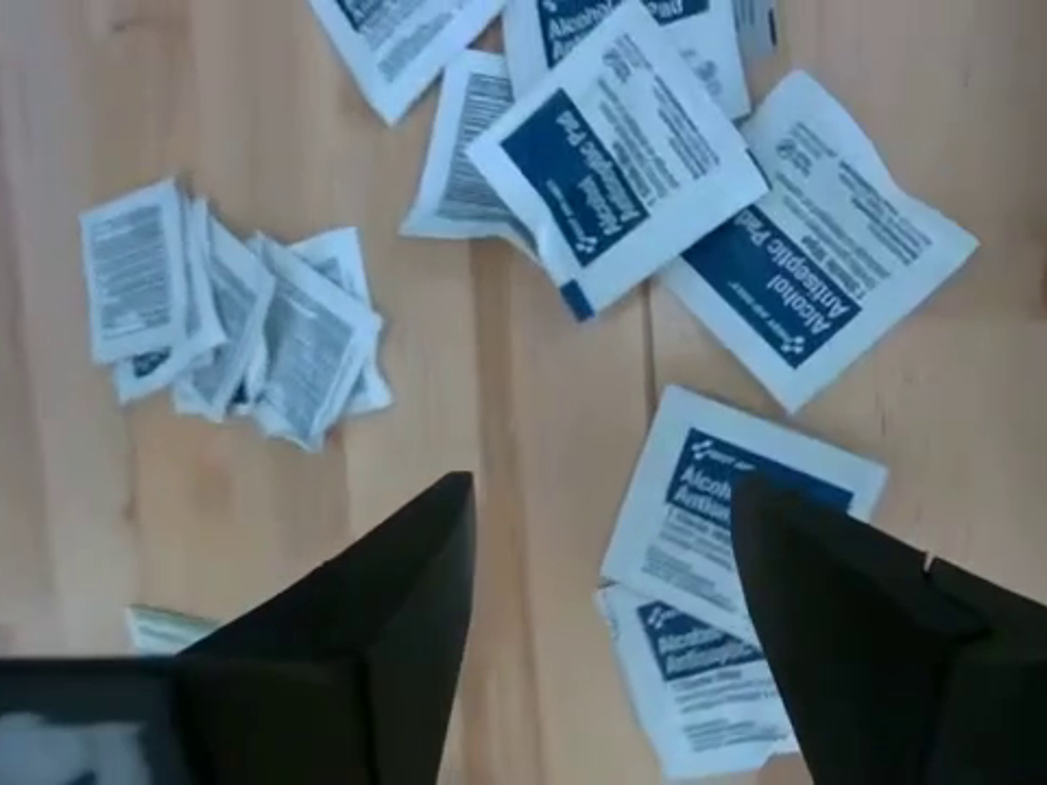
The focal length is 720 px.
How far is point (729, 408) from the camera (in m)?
0.158
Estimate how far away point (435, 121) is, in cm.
18.0
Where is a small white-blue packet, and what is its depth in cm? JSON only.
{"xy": [714, 445], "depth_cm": 16.0}
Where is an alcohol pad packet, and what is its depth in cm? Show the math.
Pixel: (829, 258)
Edges: (712, 332), (883, 161)
Size in the image = sqrt((883 - 712)^2 + (332 - 161)^2) = 242 px
Physical size: about 4.8 cm
Depth = focal length * physical size / size in the image = 720 * 4.8 / 242 = 14.3 cm
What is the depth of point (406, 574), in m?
0.072
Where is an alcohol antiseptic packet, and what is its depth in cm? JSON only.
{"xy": [699, 679], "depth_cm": 16.8}
